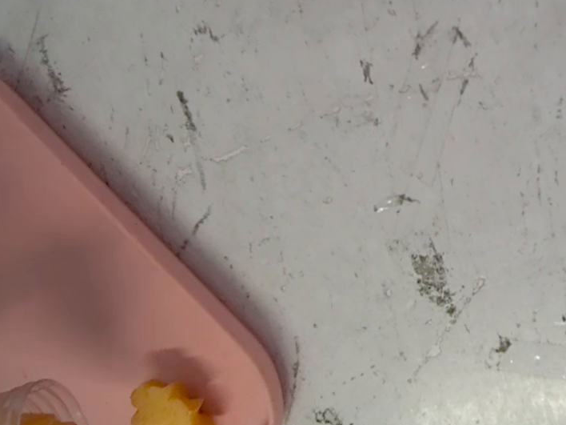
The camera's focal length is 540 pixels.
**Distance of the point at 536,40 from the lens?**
0.144 m

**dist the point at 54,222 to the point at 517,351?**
0.225 m

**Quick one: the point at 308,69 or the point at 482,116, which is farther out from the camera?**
the point at 308,69

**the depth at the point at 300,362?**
0.240 m

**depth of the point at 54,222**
0.303 m

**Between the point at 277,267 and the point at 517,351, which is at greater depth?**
the point at 277,267

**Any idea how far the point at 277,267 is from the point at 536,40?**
0.134 m

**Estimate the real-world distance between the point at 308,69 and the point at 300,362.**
0.115 m

